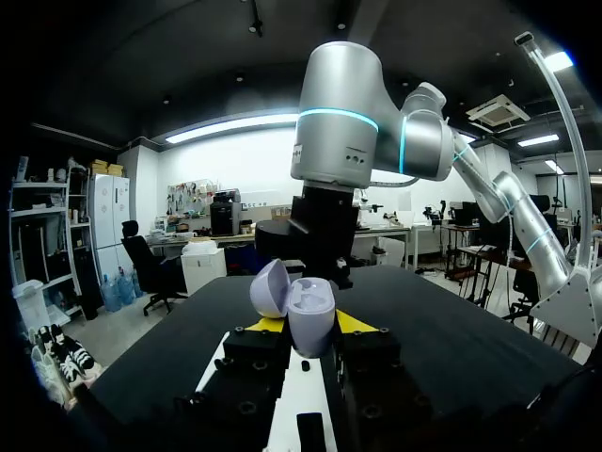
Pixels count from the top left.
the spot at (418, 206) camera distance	310.0 centimeters.
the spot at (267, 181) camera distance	296.8 centimeters.
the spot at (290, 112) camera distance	245.7 centimeters.
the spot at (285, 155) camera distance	296.5 centimeters.
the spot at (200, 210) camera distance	291.3 centimeters.
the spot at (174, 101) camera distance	211.6 centimeters.
